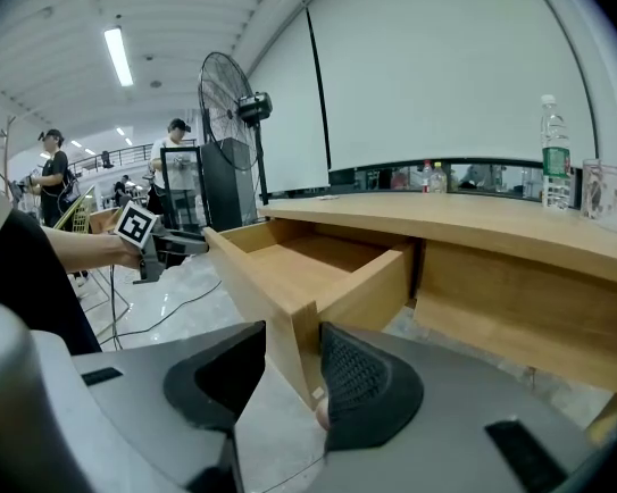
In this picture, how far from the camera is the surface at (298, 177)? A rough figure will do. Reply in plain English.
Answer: Measured from the camera, the surface at (298, 177) is 1.77 metres away.
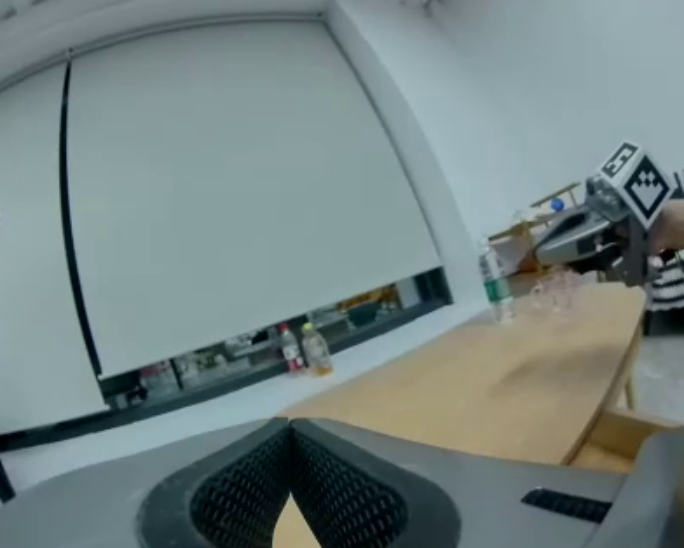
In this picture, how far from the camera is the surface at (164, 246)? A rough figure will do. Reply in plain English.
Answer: Measured from the camera, the surface at (164, 246) is 0.92 metres away.
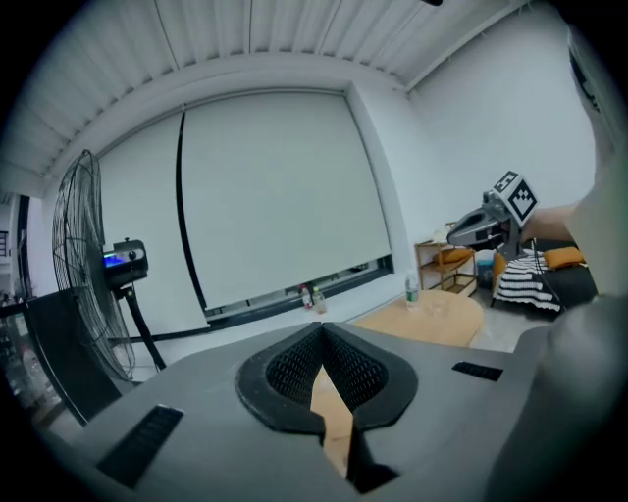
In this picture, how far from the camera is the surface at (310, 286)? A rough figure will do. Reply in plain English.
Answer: Measured from the camera, the surface at (310, 286) is 1.17 metres away.
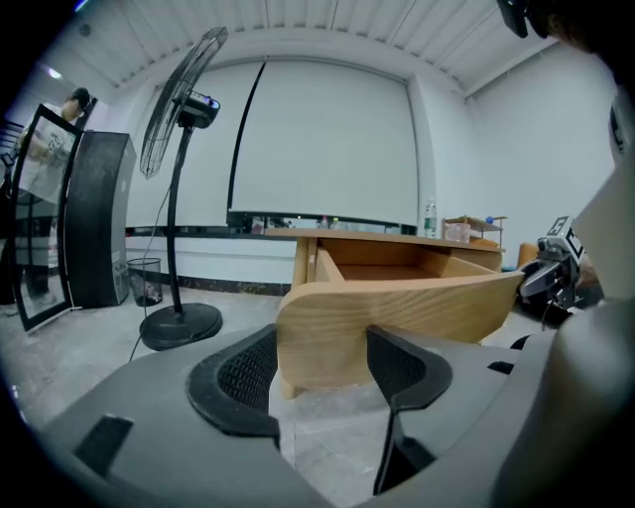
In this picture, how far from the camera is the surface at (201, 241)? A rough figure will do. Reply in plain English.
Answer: Measured from the camera, the surface at (201, 241) is 1.00 metres away.
